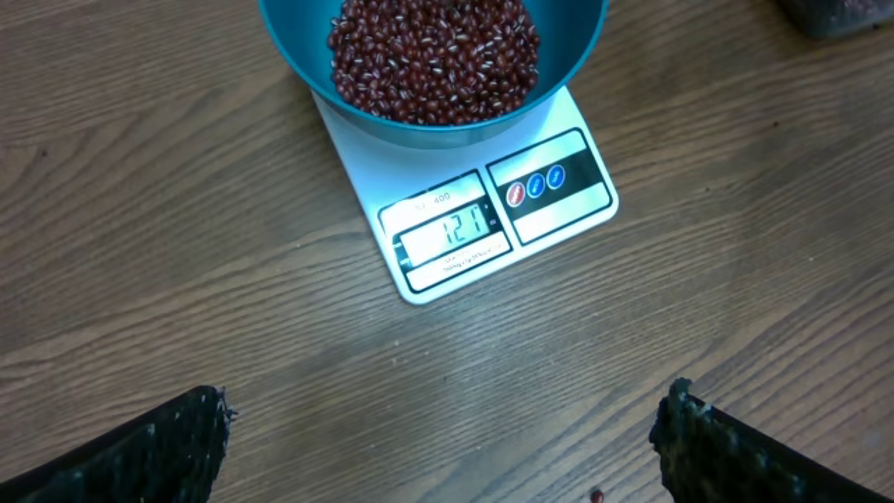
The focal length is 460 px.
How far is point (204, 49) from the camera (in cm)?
30.9
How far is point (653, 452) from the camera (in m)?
0.280
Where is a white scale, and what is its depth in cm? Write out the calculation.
Position in the image: (470, 207)
Edges: (361, 203), (577, 108)
Size in the image = √((577 − 361)² + (203 − 108)²) = 236 px
Actual size ≈ 15.1 cm
Depth = focal length × actual size / size in the image = 460 × 15.1 / 236 = 29.4 cm
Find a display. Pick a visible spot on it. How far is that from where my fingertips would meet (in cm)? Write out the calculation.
Where the fingertips would meet: at (444, 413), depth ≈ 9.5 cm
Display: at (449, 232), depth ≈ 27.8 cm
Ahead = object depth − fingertip depth = 27.8 − 9.5 = 18.3 cm
Right of the fingertips ≈ 0.1 cm
Down from the fingertips ≈ -4.6 cm
Straight-line distance = √(ahead² + right² + down²) = √(18.3² + 0.1² + (-4.6)²) = 18.9 cm
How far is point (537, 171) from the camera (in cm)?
28.7
